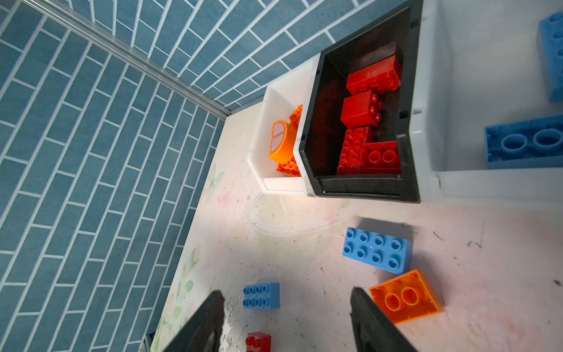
(1) Point (511, 311) and point (353, 73): which is further from the camera? Tell me briefly.
Solution: point (353, 73)
(2) depth from camera for point (213, 97)
A rough figure will do. Tell me briefly.
Solution: Somewhere near 69 cm.
(3) Estimate the distance that separates point (42, 267) and point (516, 23). A rough figure will do. Tell me briefly.
Solution: Approximately 90 cm.
(4) Is point (42, 267) farther from the camera than point (516, 23), or is it the other way around? Answer in a sentence.
Solution: I'd go with point (42, 267).
(5) Guess how far point (358, 342) is from the lens. A rough figure will do. Answer in a sentence.
Solution: That's 8 cm.
(6) What depth would a depth sensor at the camera report for point (347, 243)? A rough figure will do. Tell me briefly.
Solution: About 23 cm from the camera.
(7) Calculate the distance from point (358, 342) to point (213, 97). A rough figure will do. Tell me briefly.
Solution: 73 cm or so.
